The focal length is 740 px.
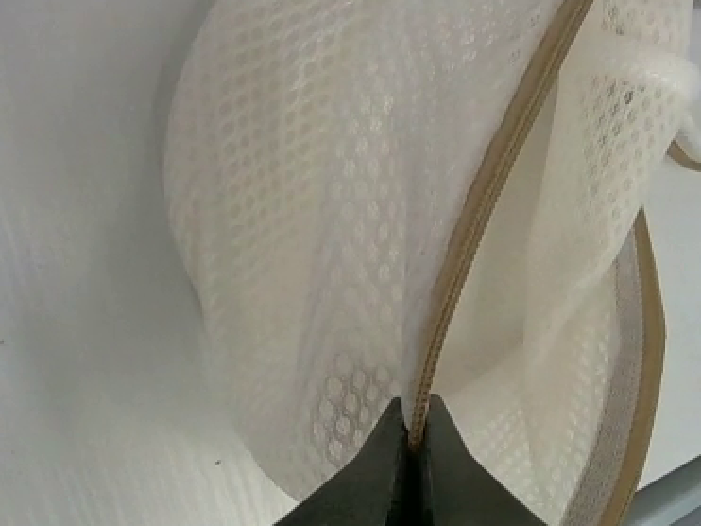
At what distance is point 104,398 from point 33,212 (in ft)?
0.160

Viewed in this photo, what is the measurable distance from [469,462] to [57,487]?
0.417 ft

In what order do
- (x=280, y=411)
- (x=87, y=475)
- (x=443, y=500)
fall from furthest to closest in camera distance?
1. (x=87, y=475)
2. (x=280, y=411)
3. (x=443, y=500)

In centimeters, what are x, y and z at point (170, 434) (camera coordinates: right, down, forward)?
(-4.8, 4.6, 20.1)

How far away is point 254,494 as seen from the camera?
0.700ft

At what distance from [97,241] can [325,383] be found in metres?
0.074

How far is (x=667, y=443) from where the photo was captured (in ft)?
0.985

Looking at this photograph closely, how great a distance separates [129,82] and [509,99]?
9.6 centimetres

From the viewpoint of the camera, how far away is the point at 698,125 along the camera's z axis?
11.49 inches

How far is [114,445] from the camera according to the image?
195 millimetres

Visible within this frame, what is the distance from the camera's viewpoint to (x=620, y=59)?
0.547ft

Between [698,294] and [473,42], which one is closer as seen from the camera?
[473,42]

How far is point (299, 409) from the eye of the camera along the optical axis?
0.526 ft

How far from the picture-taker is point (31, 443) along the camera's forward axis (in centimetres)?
18.6

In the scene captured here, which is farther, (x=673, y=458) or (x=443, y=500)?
(x=673, y=458)

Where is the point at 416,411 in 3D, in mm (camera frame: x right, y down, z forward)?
(11, 25, 125)

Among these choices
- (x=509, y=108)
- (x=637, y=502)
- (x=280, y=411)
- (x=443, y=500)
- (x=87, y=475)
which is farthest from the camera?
(x=637, y=502)

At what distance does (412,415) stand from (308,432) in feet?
0.128

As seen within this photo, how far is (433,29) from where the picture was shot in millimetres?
160

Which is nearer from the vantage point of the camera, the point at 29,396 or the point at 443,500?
the point at 443,500

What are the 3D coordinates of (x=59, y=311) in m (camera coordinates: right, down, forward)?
(-0.071, 0.012, 0.187)

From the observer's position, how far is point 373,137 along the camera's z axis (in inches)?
6.32

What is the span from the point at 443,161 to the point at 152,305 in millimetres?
90
